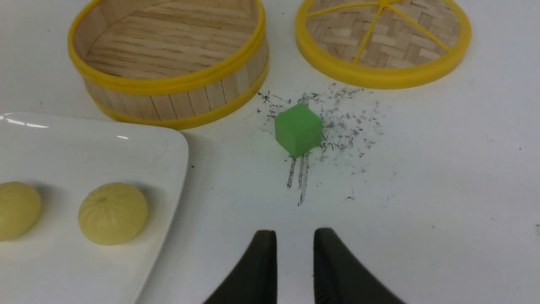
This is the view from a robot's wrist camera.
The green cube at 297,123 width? About 4.9 centimetres across.
